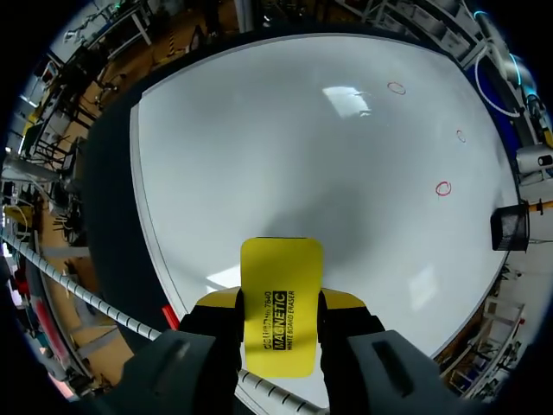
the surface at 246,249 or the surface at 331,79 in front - the surface at 246,249
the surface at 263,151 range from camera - 17.0 cm
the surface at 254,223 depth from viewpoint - 16.3 cm
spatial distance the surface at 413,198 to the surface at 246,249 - 18.7 cm
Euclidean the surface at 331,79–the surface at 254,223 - 20.0 cm
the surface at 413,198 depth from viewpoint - 16.7 cm
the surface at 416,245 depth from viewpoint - 16.2 cm
